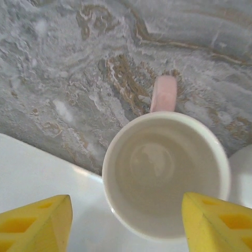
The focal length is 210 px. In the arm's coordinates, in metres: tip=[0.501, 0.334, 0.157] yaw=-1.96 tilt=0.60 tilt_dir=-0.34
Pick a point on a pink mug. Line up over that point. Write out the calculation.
Pink mug: pixel (166, 168)
Spot straight below the gripper: (131, 177)
Offset right in the image ~ 0.039 m
Offset up in the image ~ 0.010 m
Image right, in the arm's axes = (cos(yaw), sin(yaw)) = (cos(-1.96), sin(-1.96)) = (-0.379, -0.925)
Image up, in the arm's axes = (-sin(yaw), cos(yaw)) = (0.925, -0.379)
Move = offset right * image right + offset up * image up = 0.039 * (-0.379, -0.925) + 0.010 * (0.925, -0.379) = (-0.006, -0.040) m
Target = tip + move = (0.501, 0.334) + (-0.006, -0.040) = (0.495, 0.294) m
Distance to move = sqrt((-0.006)**2 + (-0.040)**2) = 0.040 m
Lined up before moving (within 0.02 m)? 0.040 >= 0.02, so no
